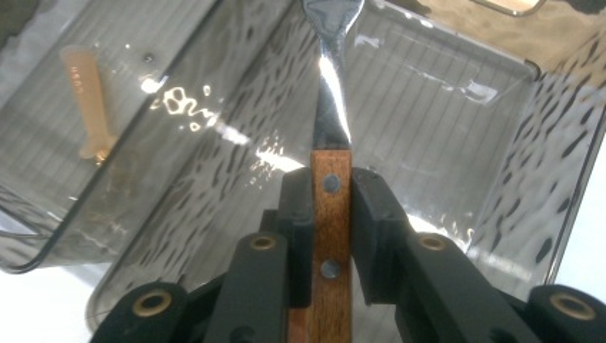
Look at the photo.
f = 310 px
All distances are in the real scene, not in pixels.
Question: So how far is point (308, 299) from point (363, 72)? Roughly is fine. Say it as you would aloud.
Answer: nineteen centimetres

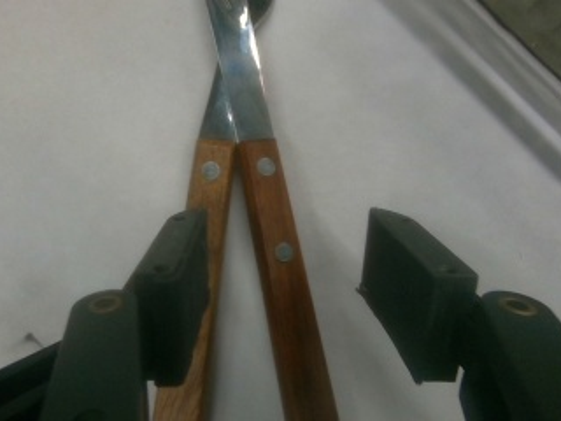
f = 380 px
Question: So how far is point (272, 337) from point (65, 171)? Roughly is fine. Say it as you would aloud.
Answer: nine centimetres

